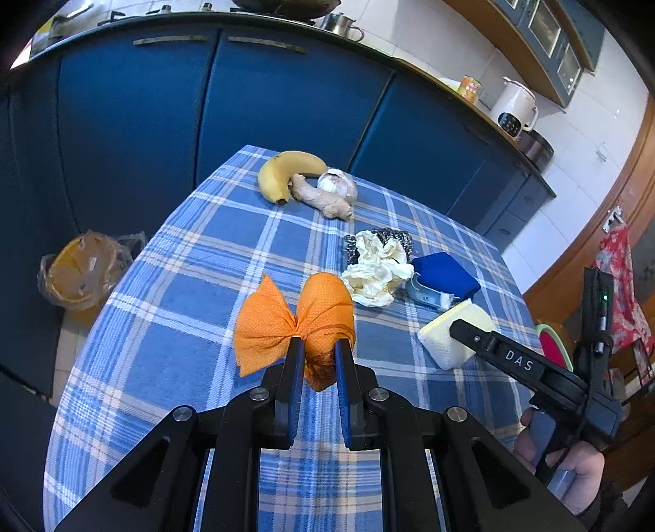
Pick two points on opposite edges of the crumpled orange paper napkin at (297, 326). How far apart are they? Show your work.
Physical size: about 6.4 cm
Opposite edges: (237, 315), (356, 338)
Size in pixels = sqrt((356 - 237)^2 + (338 - 315)^2) = 121 px
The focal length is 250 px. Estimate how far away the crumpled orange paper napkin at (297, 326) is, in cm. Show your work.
Distance from the camera = focal length * physical size / size in pixels = 250 * 6.4 / 121 = 13.2 cm
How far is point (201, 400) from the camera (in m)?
0.127
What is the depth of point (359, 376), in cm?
9.3
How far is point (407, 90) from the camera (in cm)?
45.0
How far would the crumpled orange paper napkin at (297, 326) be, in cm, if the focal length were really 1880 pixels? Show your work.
Distance from the camera = focal length * physical size / size in pixels = 1880 * 6.4 / 121 = 99.4 cm
